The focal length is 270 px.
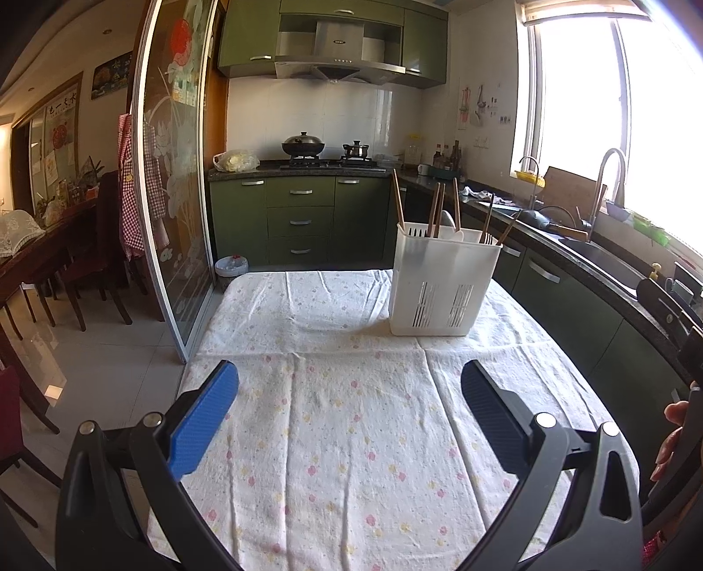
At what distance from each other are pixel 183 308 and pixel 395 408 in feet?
4.38

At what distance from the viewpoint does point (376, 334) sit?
403 millimetres

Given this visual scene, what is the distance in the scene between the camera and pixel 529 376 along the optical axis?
0.32 m

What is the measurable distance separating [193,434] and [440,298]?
34.9 cm

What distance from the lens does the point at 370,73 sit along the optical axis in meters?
1.58

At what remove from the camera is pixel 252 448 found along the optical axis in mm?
227

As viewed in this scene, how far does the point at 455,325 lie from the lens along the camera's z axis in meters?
0.39

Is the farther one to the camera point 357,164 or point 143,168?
point 357,164

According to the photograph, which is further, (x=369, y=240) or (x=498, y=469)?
(x=369, y=240)

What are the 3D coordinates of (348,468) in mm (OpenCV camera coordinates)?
(0, 174, 220)

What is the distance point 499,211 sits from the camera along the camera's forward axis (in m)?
1.01

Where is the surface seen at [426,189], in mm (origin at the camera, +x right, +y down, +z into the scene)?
(417, -530, 1346)

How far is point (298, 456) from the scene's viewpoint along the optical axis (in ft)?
0.75

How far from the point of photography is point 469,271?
0.34 m

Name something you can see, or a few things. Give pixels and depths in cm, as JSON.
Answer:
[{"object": "flowered cloth", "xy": [343, 422], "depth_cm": 26.8}, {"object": "white plastic utensil holder", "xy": [444, 281], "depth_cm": 35.0}, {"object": "pale spoon", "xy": [449, 224], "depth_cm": 37.4}]

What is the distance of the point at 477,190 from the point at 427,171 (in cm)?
48.5

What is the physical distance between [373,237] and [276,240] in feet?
2.44

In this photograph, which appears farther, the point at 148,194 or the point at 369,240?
the point at 369,240
